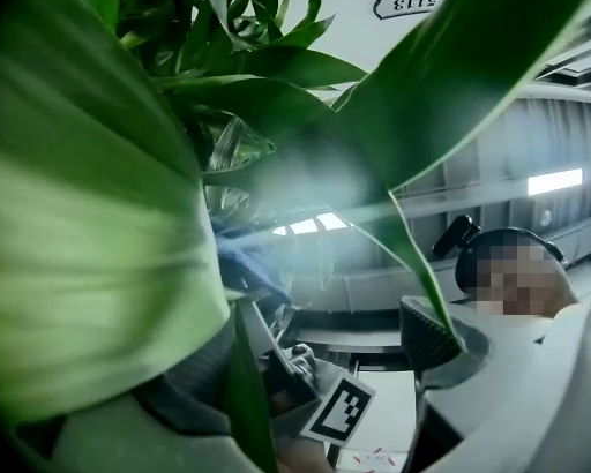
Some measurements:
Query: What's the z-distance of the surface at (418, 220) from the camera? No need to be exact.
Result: Roughly 177 centimetres
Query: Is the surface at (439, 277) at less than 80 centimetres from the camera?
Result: Nope
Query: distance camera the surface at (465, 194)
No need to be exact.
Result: Roughly 136 centimetres
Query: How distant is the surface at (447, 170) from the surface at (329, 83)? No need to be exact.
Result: Roughly 215 centimetres
